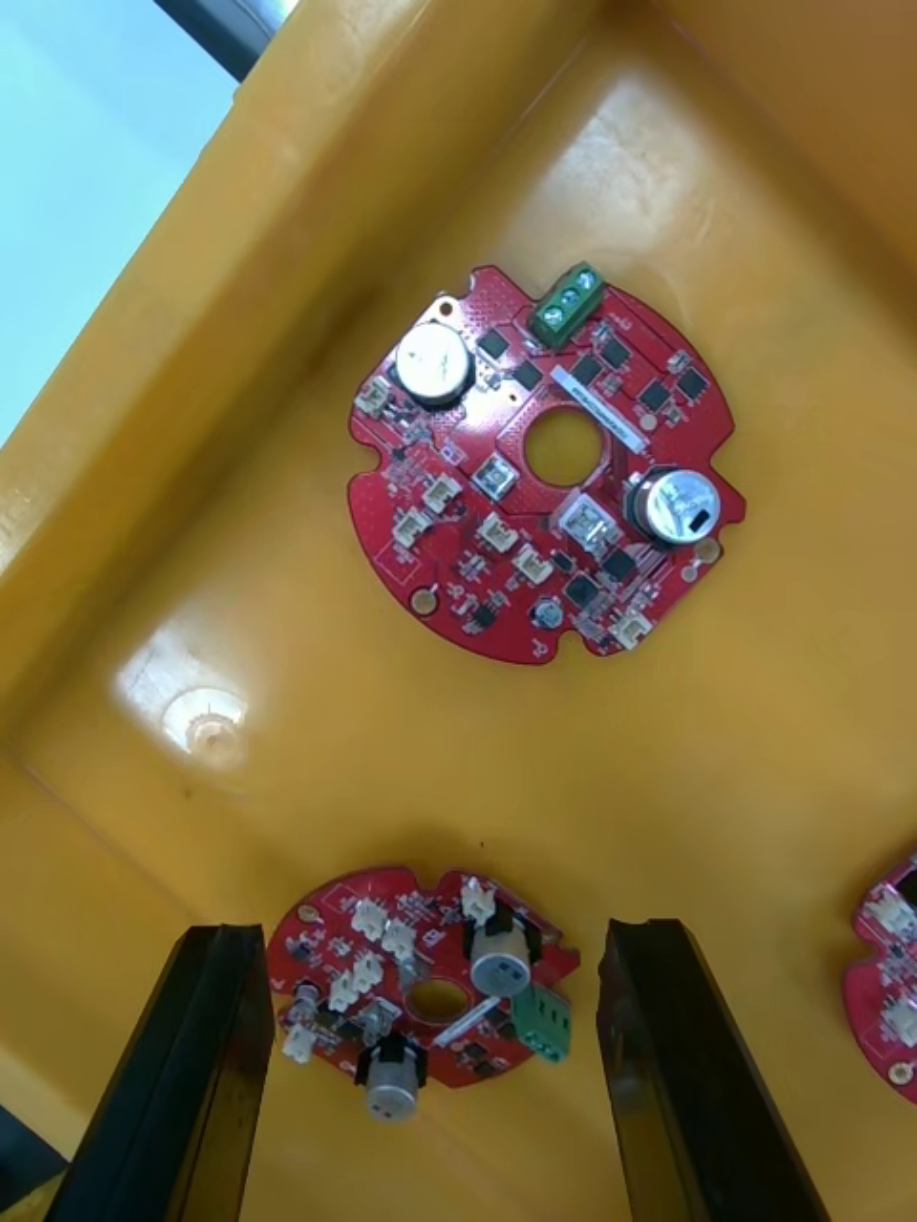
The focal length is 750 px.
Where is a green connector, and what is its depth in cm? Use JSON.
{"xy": [581, 291], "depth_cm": 16.0}
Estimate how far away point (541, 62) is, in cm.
15.5
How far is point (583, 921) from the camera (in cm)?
21.9
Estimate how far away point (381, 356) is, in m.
0.185
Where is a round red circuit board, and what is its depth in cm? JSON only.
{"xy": [879, 1003], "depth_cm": 19.4}
